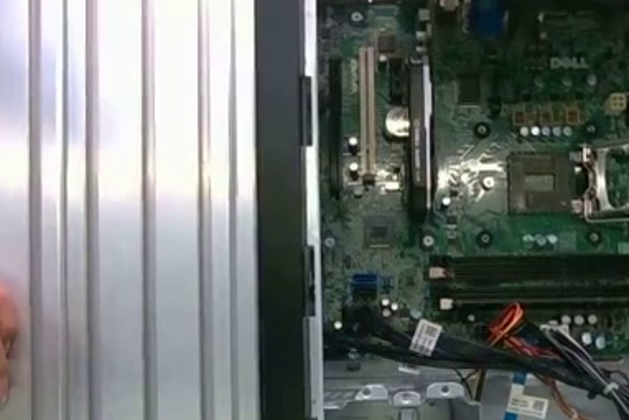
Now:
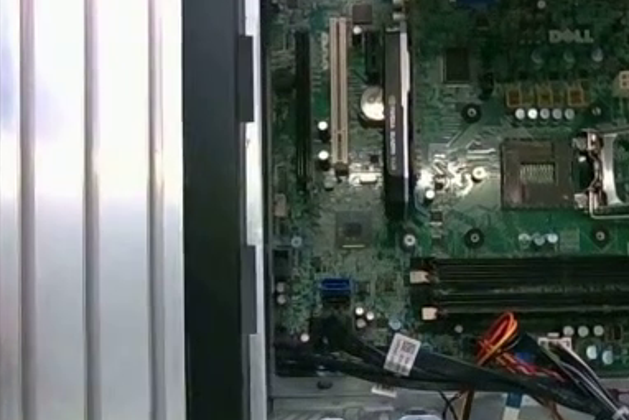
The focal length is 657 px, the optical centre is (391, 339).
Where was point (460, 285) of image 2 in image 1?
[472, 280]
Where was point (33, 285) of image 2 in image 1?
[97, 280]
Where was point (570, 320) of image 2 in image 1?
[567, 310]
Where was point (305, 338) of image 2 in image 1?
[338, 325]
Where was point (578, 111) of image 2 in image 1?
[575, 128]
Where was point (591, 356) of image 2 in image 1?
[587, 341]
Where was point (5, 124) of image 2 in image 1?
[73, 137]
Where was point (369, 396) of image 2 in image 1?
[393, 376]
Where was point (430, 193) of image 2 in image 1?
[446, 200]
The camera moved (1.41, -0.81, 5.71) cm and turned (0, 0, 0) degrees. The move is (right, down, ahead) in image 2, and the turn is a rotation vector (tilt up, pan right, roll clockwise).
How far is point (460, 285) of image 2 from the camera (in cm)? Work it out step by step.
Match in image 1: (472, 280)
Lens distortion: small
Corrected for the turn = (472, 280) rotated by (0, 0, 0) degrees = (472, 280)
Disparity in x = 472 − 460 = 12 px
Pixels from centre = 472 − 391 = 81 px
Depth = (focal length × move right − pixels from centre × move ahead) ÷ disparity = (657 × 1.41 − 81 × 5.71) ÷ 12 = (926.37 − 462.51) ÷ 12 = 463.86 ÷ 12 = 38.7 cm
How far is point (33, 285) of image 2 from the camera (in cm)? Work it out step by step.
Match in image 1: (97, 280)
Lens distortion: small
Corrected for the turn = (97, 280) rotated by (0, 0, 0) degrees = (97, 280)
Disparity in x = 97 − 33 = 64 px
Pixels from centre = 97 − 391 = -294 px
Depth = (focal length × move right − pixels from centre × move ahead) ÷ disparity = (657 × 1.41 − (-294) × 5.71) ÷ 64 = (926.37 − (-1678.74)) ÷ 64 = 2605.11 ÷ 64 = 40.7 cm
